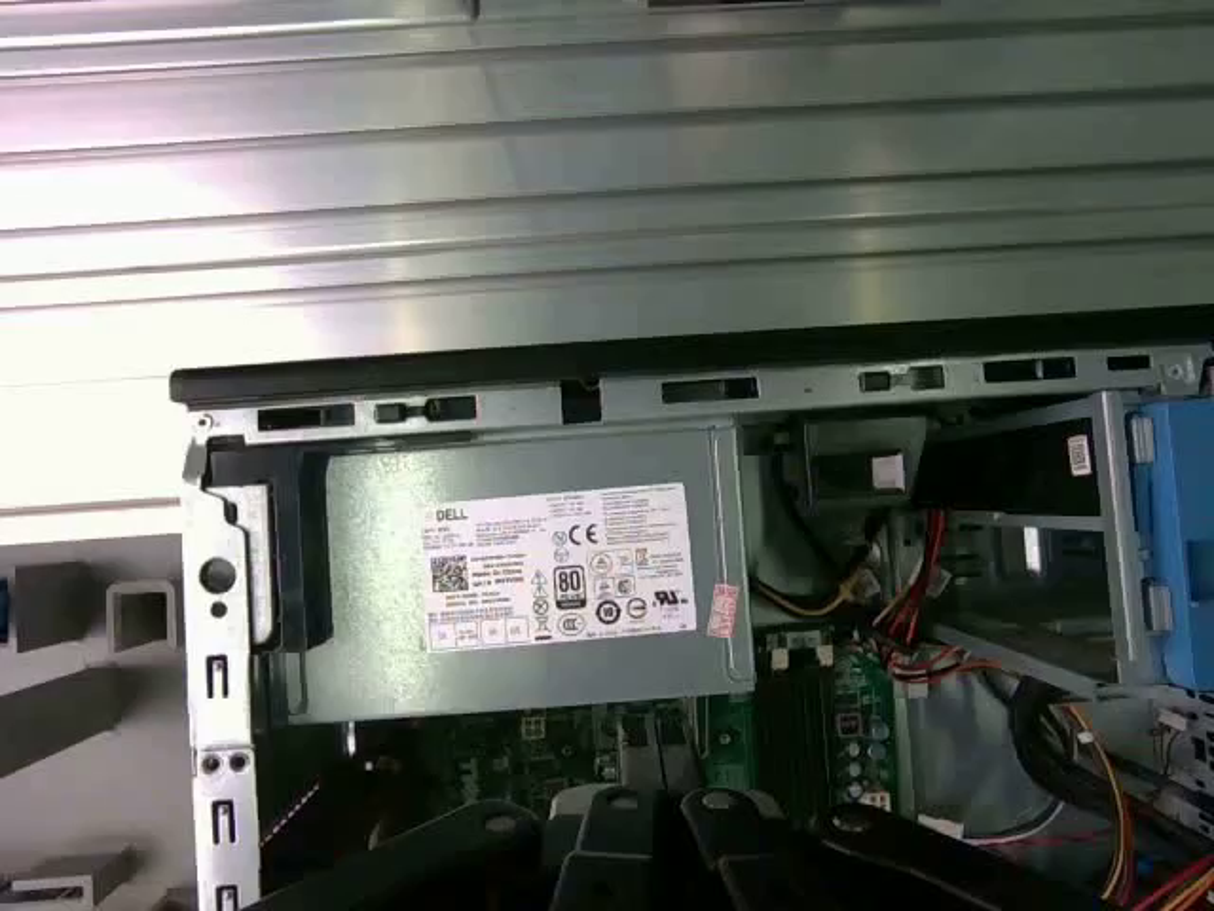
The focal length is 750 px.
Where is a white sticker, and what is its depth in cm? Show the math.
Pixel: (575, 564)
Opposite edges: (427, 579), (689, 555)
Apparent size = √((689 - 427)² + (579 - 555)²) = 263 px
Physical size ≈ 7.6 cm
Depth = focal length · physical size / apparent size = 750 · 7.6 / 263 = 21.7 cm
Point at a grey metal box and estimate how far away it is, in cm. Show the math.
Pixel: (372, 672)
Opposite edges: (333, 585), (742, 554)
Apparent size = √((742 - 333)² + (585 - 554)²) = 410 px
Physical size ≈ 11.8 cm
Depth = focal length · physical size / apparent size = 750 · 11.8 / 410 = 21.6 cm
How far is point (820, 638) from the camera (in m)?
0.355
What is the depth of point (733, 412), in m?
0.212
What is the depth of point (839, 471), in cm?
22.3
